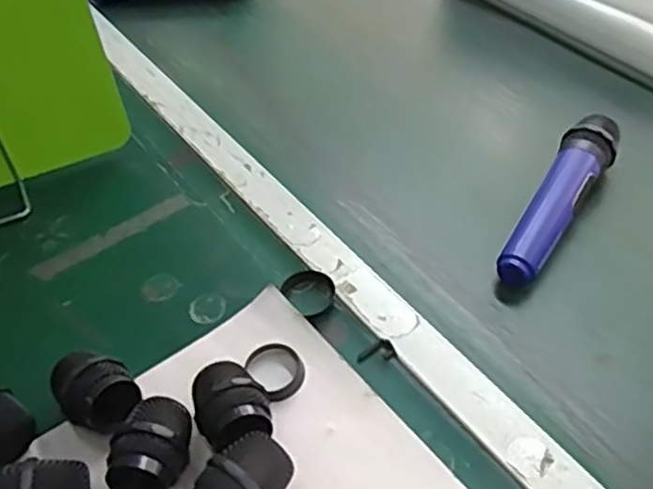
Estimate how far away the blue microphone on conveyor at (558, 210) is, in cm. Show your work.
Edges: (606, 116), (512, 290)
Actual size ≈ 16.8 cm
Size in pixels = √((606 − 512)² + (290 − 116)²) = 198 px
Focal length ≈ 700 px
Depth = focal length × actual size ÷ size in pixels = 700 × 16.8 ÷ 198 = 59.4 cm
